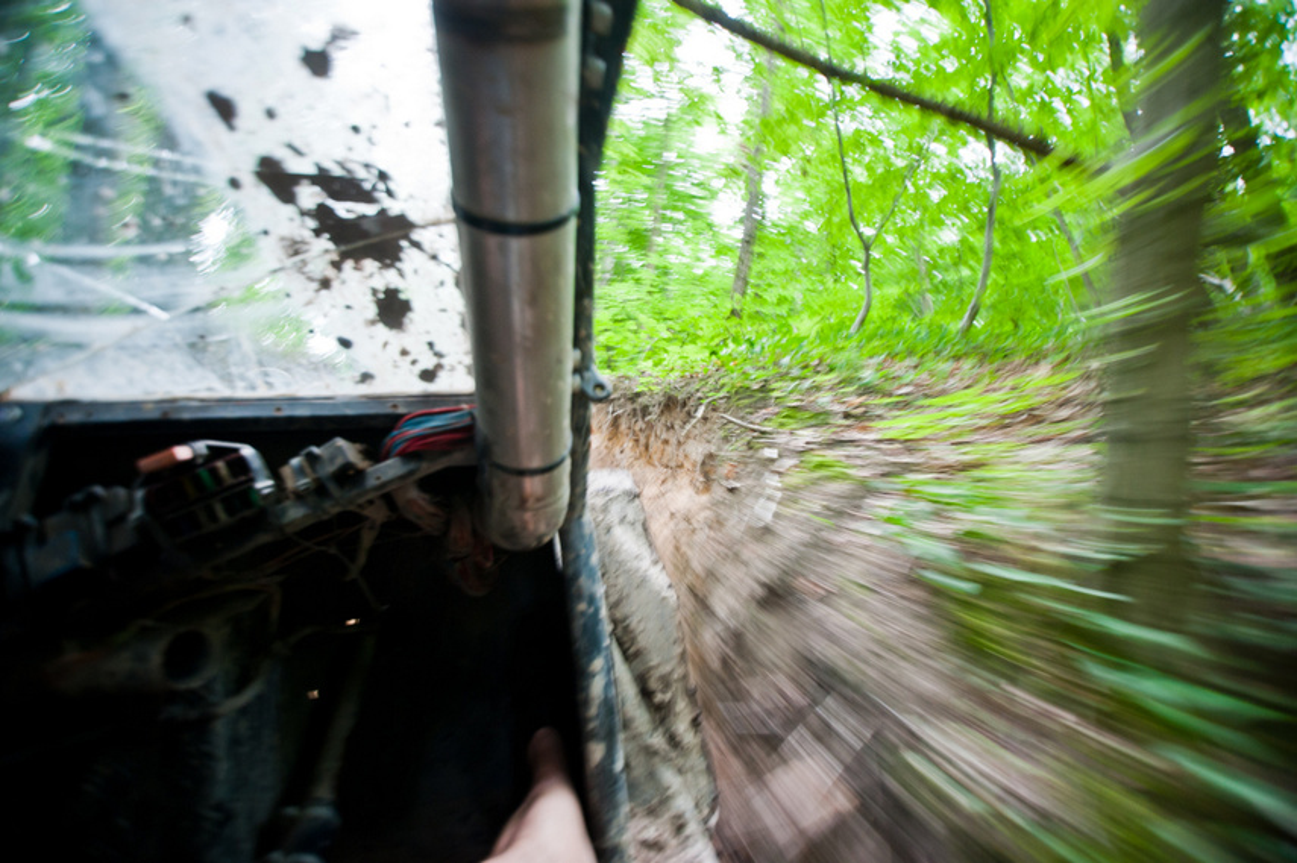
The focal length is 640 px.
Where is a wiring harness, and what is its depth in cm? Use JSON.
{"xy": [431, 431], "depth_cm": 71.9}
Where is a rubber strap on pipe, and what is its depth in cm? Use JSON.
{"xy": [511, 225], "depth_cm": 50.0}
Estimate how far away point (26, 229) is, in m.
0.70
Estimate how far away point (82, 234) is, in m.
0.72
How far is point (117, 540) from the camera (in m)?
0.60
